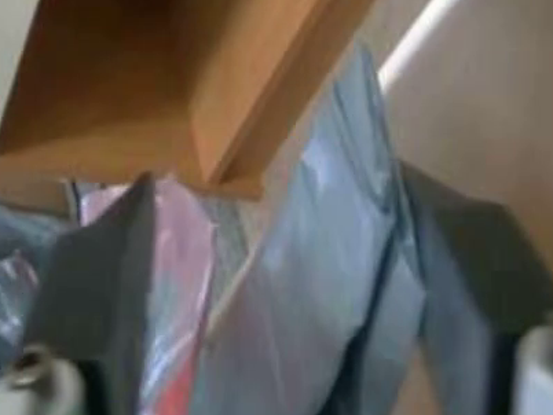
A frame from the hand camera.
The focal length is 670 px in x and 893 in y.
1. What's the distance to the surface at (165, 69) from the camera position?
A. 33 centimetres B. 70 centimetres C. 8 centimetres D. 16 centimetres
B
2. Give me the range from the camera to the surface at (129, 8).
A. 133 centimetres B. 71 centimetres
B
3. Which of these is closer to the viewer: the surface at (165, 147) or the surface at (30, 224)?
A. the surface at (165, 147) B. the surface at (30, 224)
A
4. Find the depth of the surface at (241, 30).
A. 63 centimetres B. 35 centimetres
A
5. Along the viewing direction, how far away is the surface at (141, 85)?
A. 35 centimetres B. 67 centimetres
B
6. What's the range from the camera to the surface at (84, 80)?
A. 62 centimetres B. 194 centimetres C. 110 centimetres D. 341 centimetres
A
